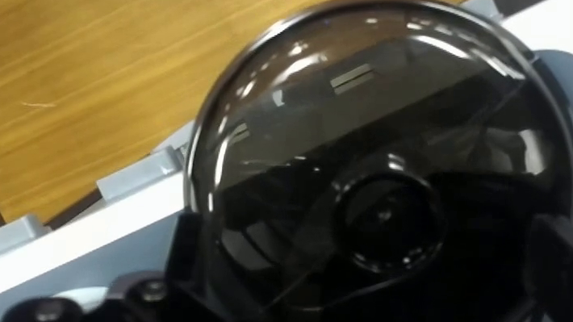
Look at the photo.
The surface at x=280, y=245 farther than the surface at x=48, y=321 by?

7.9 centimetres

How far into the scene is the black lid @ x=385, y=148, counting from the camera?

17.5 centimetres

depth of the surface at x=247, y=33

69.4 centimetres

